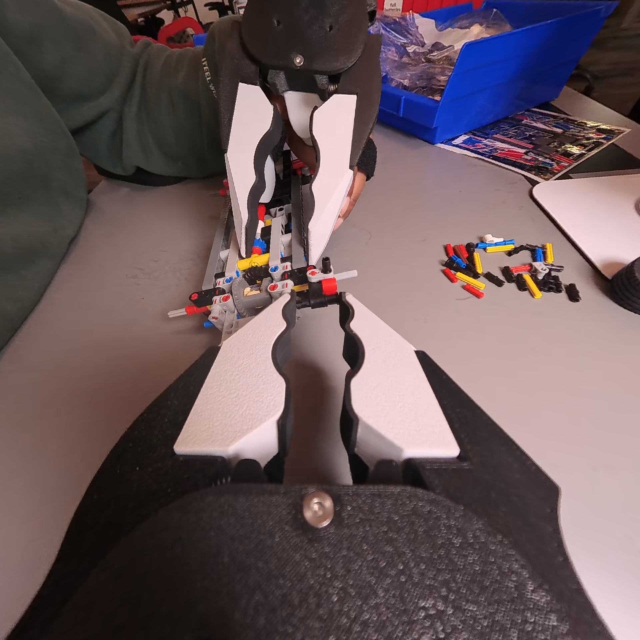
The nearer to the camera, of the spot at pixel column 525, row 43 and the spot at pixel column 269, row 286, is the spot at pixel column 269, row 286.
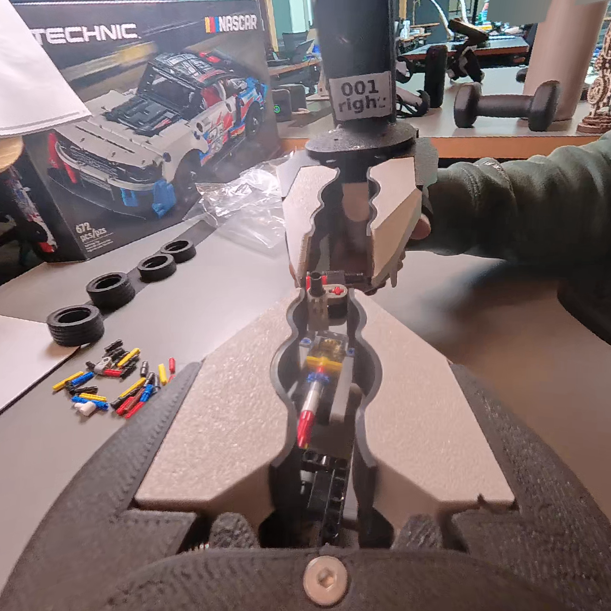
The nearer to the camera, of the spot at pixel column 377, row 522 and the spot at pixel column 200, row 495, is the spot at pixel column 200, row 495.
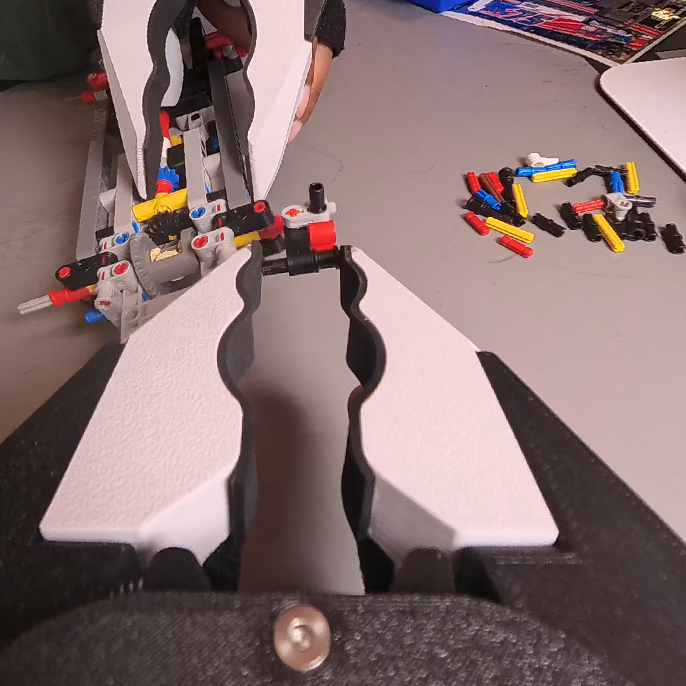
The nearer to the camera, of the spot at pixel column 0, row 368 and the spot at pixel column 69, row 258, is the spot at pixel column 0, row 368.
